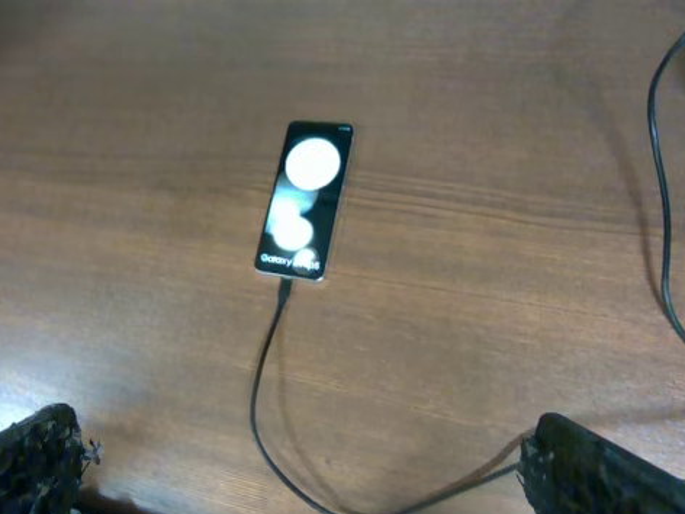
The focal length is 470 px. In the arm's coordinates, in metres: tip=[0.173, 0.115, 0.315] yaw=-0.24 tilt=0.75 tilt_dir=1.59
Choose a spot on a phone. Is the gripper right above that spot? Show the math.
Phone: pixel (295, 240)
Spot straight below the gripper: (398, 409)
Gap right in the image ≈ -0.093 m
Gap up in the image ≈ 0.158 m
Image right, in the arm's axes = (cos(yaw), sin(yaw)) = (cos(-0.24), sin(-0.24)) = (0.971, -0.238)
Image up, in the arm's axes = (-sin(yaw), cos(yaw)) = (0.238, 0.971)
Move = gap right × image right + gap up × image up = -0.093 × (0.971, -0.238) + 0.158 × (0.238, 0.971) = (-0.053, 0.176) m
Target = tip + move = (0.173, 0.115) + (-0.053, 0.176) = (0.120, 0.291) m
Distance to move = √((-0.053)² + 0.176²) = 0.184 m
Lined up (within 0.02 m)? 0.184 ≥ 0.02, so no
